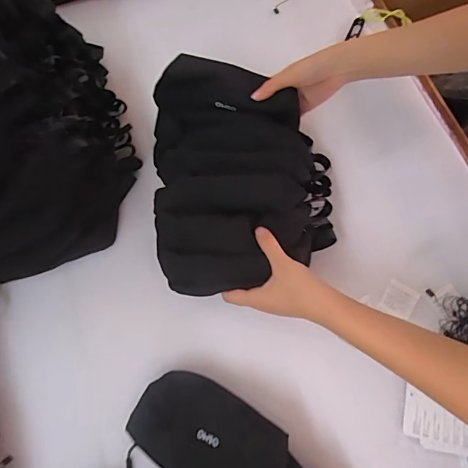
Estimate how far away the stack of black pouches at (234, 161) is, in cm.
50.6
